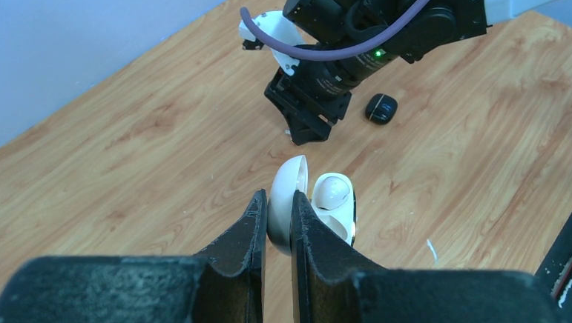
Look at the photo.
The spot at pixel (391, 96) lies at roughly 54.4 centimeters from the camera.
The distance from the spot at pixel (391, 96) to the spot at pixel (219, 112) is 29.2 centimeters.
The range from the camera to the spot at pixel (219, 112) is 53.7 centimeters.
